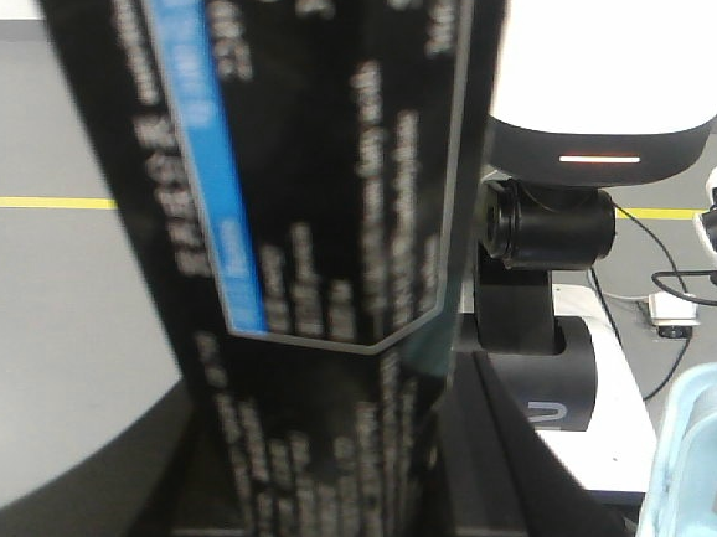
<question>Which is the more faraway one, the surface at (4, 383) or the surface at (594, 79)?</question>
<answer>The surface at (4, 383).</answer>
<question>Give the depth of the surface at (458, 44) relative to the camera.</question>
<answer>4.6 cm.</answer>
<question>Depth to the surface at (144, 372), please.</question>
<answer>143.5 cm.</answer>
<question>Q: distance between the surface at (144, 372) and the surface at (44, 315)?</question>
<answer>36.0 cm.</answer>
